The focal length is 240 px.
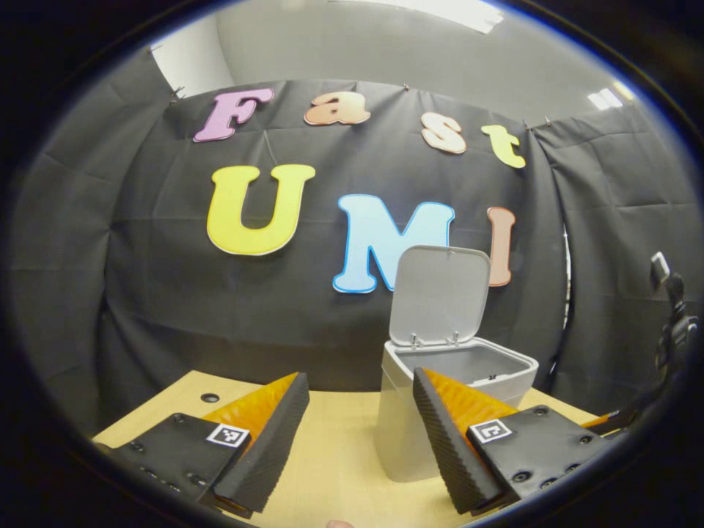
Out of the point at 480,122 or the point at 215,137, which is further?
the point at 480,122

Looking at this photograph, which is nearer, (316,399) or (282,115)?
(316,399)

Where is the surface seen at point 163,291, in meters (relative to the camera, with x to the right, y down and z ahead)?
(-0.655, 0.101, 0.615)

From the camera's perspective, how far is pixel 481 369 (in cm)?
37.2

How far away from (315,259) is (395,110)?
0.795 metres

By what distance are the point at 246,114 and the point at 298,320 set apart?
0.974 m

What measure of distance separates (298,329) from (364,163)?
0.662 metres

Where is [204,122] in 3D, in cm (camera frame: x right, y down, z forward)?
(-64.9, -71.6, 70.2)

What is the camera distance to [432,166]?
790 millimetres

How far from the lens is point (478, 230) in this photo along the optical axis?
2.624ft

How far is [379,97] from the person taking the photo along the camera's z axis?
31.27 inches

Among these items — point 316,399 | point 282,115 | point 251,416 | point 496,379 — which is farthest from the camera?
point 282,115

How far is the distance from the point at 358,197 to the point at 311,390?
0.738m

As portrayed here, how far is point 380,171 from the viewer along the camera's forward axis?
2.482 ft

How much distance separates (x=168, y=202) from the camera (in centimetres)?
64.9

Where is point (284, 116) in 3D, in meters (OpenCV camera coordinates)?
(-0.273, -0.675, 0.744)

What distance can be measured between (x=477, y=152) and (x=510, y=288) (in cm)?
69.2

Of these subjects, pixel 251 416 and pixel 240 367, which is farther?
pixel 240 367

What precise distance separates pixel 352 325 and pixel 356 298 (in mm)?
98

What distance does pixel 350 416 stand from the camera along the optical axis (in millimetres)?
515

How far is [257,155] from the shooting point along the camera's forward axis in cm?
71.4

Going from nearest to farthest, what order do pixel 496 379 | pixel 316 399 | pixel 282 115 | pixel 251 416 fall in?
pixel 251 416 < pixel 496 379 < pixel 316 399 < pixel 282 115

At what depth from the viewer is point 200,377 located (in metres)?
0.597
